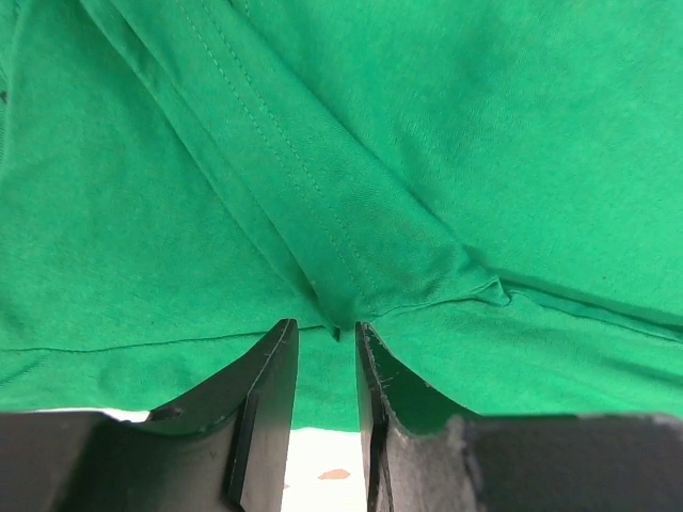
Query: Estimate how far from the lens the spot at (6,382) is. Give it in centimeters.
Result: 16 centimetres.
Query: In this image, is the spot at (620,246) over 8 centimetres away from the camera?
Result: Yes.
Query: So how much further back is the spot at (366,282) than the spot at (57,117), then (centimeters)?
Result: 4 centimetres.
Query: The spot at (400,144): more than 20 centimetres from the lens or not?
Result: No.
